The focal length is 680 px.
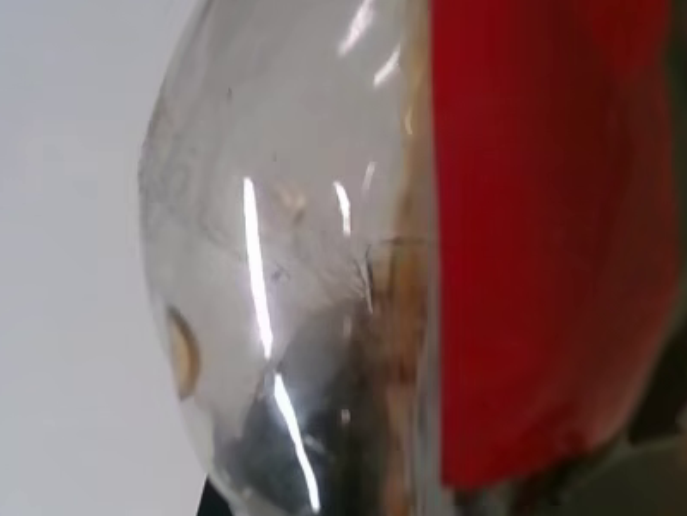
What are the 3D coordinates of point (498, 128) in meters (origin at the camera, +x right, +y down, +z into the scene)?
(0.031, -0.026, 0.132)

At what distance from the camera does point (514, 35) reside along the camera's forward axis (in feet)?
0.45

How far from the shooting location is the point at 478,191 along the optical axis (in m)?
0.13

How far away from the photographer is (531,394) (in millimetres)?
117

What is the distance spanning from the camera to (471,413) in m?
0.10

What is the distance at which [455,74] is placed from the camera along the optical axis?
0.13 m

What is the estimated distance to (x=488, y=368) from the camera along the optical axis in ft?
0.38

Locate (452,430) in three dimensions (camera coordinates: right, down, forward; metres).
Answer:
(0.014, 0.022, 0.084)

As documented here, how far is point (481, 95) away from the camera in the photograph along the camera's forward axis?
133 millimetres

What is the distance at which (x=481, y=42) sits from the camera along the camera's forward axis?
0.442 ft

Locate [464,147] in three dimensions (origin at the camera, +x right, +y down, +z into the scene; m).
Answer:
(0.023, -0.021, 0.129)

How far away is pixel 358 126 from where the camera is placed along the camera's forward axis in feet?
0.47
